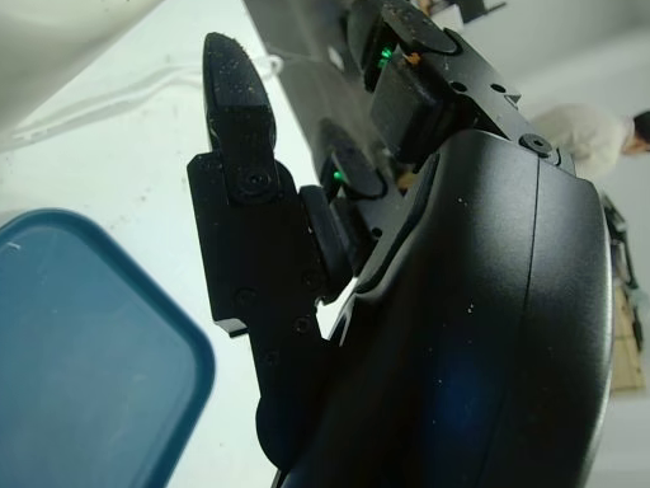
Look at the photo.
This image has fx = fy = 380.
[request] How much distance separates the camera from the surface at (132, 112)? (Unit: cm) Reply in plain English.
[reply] From where the picture was taken, the surface at (132, 112) is about 28.8 centimeters away.
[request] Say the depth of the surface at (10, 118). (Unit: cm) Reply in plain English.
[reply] The surface at (10, 118) is at a depth of 11.3 centimeters.
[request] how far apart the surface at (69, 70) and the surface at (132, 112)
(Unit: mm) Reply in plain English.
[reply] distance from the surface at (69, 70) to the surface at (132, 112) is roughly 211 millimeters
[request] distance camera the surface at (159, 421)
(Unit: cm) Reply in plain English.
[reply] The surface at (159, 421) is at a depth of 24.9 centimeters.
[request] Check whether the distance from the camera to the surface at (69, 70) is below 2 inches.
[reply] no
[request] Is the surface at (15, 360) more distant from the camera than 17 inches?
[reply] no
